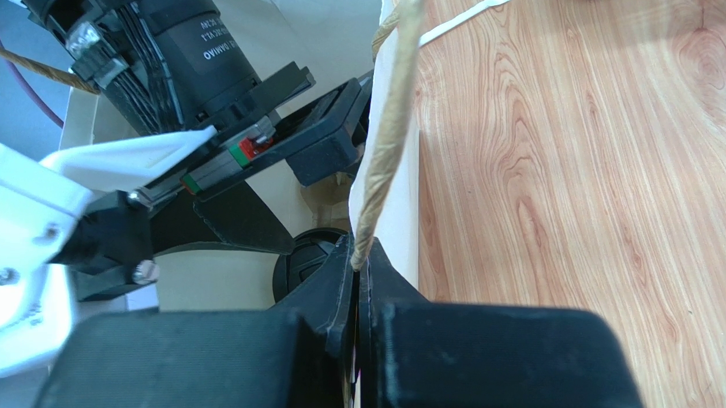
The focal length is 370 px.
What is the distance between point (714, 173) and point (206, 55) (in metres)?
0.424

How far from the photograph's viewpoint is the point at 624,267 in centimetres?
34.0

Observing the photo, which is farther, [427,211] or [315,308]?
[427,211]

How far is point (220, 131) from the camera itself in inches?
4.98

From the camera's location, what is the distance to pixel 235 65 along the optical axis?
144 millimetres

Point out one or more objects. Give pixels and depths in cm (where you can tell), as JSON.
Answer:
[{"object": "wood-grain table", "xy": [556, 170], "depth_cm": 36.6}, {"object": "twisted cord handle", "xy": [386, 144]}]

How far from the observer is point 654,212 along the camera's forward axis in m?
0.342

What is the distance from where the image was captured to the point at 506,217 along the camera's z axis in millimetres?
370

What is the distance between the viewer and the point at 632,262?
1.114 feet

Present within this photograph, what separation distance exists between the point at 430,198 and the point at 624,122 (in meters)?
0.199

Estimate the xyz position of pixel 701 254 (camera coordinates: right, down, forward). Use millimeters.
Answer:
(297, 44, 329)

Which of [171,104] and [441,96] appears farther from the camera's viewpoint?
[441,96]

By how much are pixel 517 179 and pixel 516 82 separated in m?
0.103

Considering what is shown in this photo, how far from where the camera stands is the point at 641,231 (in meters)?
0.342

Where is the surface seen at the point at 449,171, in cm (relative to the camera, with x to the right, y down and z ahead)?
(9.0, -3.4, 38.9)

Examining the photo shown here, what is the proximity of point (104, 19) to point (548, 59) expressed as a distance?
0.392 meters

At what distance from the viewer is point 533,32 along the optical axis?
15.44 inches

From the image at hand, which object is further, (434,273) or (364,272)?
(434,273)
